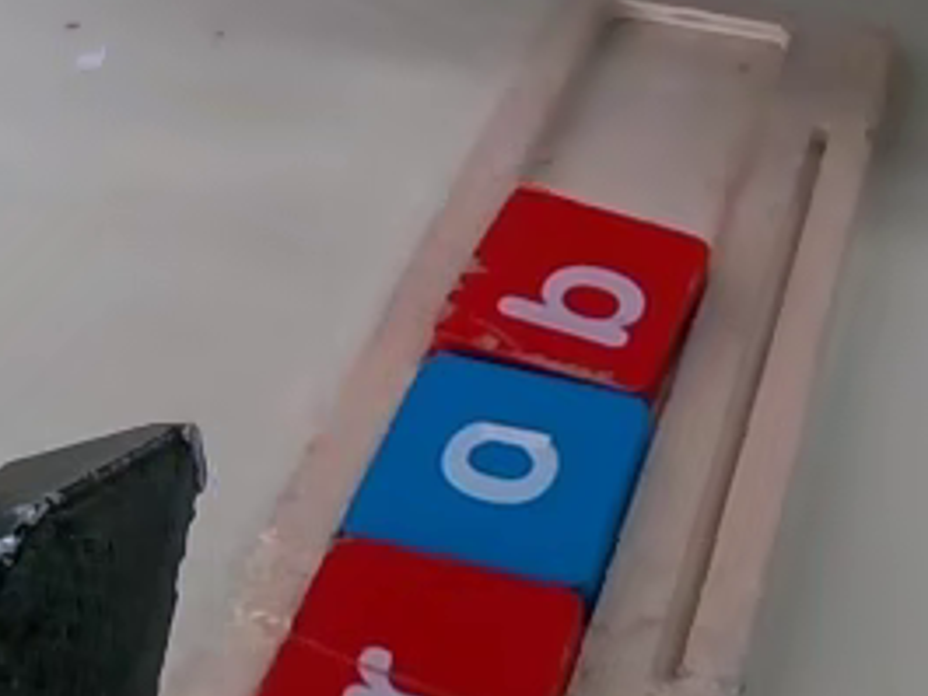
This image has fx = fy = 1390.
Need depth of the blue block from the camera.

171 millimetres

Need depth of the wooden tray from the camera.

231 millimetres

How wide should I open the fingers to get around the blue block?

31 millimetres

